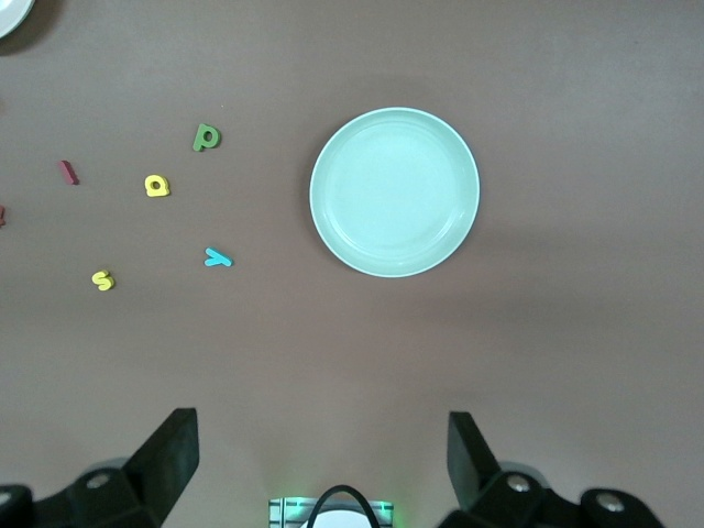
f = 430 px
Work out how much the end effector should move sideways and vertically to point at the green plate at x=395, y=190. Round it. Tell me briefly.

2 inches to the right and 4 inches up.

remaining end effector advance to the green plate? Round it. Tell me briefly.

14 inches or so.

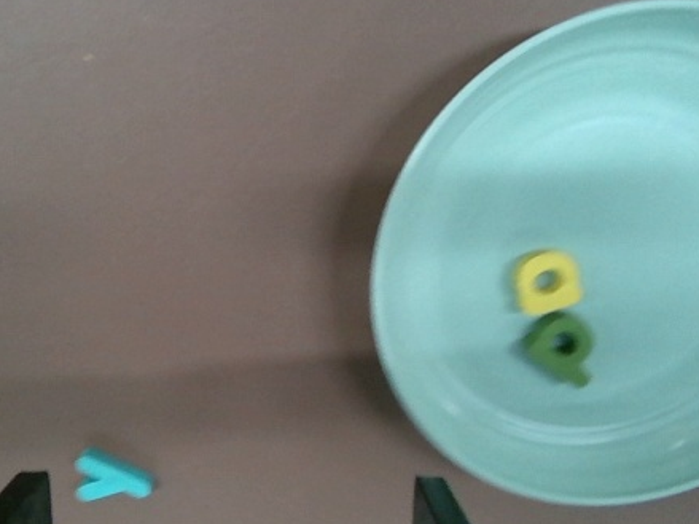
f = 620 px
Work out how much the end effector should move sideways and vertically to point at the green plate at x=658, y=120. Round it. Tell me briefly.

6 inches to the right and 4 inches up.

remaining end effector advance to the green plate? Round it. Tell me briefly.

3 inches or so.

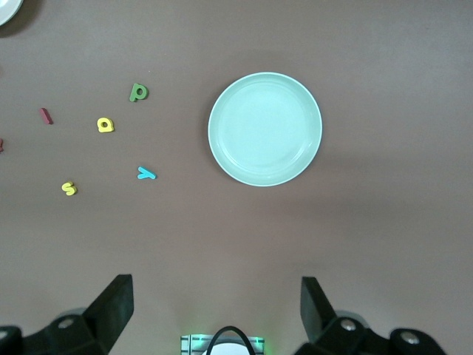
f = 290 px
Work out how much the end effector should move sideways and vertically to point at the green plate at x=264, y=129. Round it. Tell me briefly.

2 inches to the right and 4 inches up.

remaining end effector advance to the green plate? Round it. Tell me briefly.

14 inches or so.

